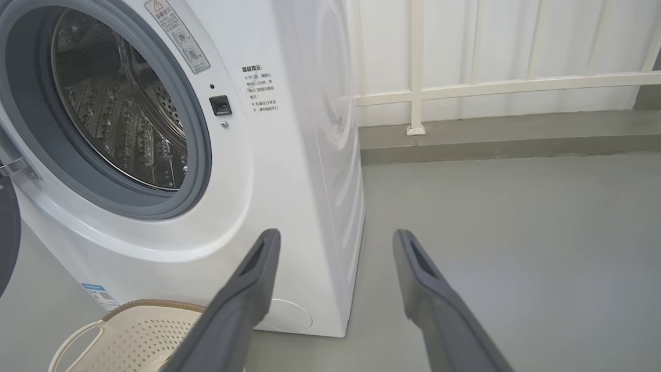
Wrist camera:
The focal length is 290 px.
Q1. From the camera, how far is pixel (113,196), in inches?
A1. 18.3 in

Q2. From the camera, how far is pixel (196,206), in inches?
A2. 16.9 in

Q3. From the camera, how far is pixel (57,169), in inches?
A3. 17.2 in

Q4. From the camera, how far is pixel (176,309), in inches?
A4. 19.9 in

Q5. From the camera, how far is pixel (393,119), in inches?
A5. 46.2 in

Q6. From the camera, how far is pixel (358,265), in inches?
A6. 27.0 in

